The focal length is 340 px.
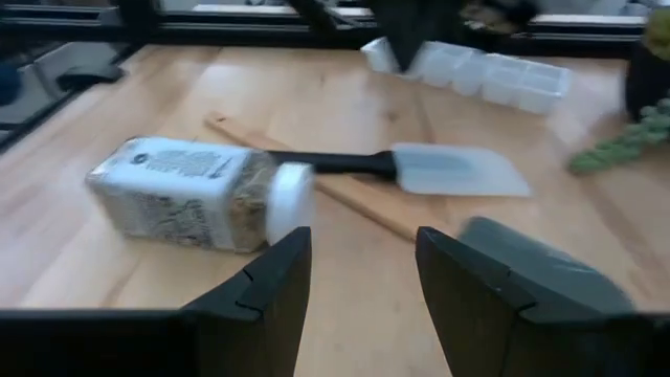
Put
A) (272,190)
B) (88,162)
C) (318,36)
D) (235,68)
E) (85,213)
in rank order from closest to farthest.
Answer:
(272,190), (85,213), (88,162), (235,68), (318,36)

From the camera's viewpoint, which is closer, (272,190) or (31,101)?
(272,190)

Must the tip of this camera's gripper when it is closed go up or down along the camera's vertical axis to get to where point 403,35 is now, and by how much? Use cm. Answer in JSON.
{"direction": "up", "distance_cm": 11.0}

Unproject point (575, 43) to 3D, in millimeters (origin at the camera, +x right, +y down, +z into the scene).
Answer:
(279, -169, 392)

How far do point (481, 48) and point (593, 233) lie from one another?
281 mm

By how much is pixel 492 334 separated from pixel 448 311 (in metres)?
0.018

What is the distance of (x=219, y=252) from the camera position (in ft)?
0.592

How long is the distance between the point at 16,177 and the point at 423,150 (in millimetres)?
273

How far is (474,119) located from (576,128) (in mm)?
83

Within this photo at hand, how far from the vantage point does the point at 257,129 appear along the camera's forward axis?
273 mm

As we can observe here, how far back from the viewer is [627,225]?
200mm

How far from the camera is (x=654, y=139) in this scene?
0.247 metres

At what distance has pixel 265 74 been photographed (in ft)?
1.155

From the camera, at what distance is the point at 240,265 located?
0.175 meters

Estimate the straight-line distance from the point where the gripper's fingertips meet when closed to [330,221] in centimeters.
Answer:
9.0

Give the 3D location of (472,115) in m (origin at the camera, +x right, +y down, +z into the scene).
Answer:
(0.120, -0.064, 0.295)

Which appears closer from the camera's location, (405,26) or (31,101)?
(405,26)

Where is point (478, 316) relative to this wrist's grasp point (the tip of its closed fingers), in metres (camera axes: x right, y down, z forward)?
(0.019, 0.008, -0.039)

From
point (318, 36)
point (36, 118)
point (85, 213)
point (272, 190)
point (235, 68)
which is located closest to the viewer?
point (272, 190)

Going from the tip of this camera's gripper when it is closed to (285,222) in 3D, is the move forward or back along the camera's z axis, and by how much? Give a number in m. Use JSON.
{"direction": "forward", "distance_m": 0.050}

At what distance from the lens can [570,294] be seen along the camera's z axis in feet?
0.520

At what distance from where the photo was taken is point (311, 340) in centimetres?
14.7

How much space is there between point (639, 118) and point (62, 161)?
440mm

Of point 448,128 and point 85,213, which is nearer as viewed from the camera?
point 85,213

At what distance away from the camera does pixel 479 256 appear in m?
0.085

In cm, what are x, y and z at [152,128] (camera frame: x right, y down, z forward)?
(-14.5, -4.9, 27.1)

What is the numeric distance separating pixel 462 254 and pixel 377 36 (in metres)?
0.371
